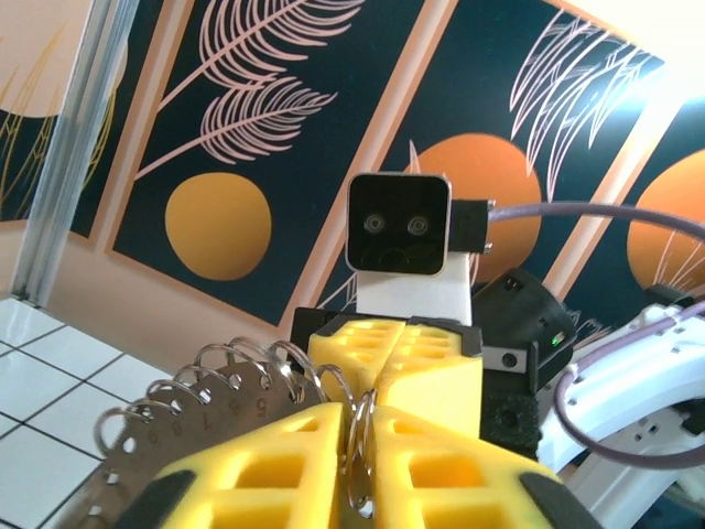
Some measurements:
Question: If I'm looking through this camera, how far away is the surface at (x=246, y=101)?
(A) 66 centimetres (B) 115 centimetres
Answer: A

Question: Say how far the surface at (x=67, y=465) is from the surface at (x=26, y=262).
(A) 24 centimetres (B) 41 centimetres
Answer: B

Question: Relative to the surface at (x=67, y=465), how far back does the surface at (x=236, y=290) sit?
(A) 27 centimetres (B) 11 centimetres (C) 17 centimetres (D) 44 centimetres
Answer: A

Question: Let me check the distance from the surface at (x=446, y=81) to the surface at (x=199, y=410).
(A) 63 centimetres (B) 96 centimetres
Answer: A

